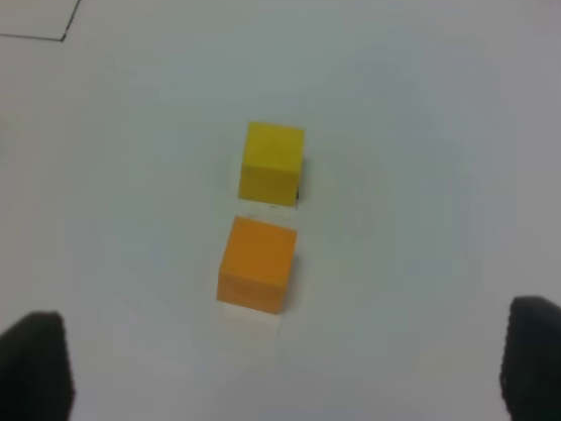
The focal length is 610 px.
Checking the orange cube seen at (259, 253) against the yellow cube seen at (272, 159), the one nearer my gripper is the orange cube.
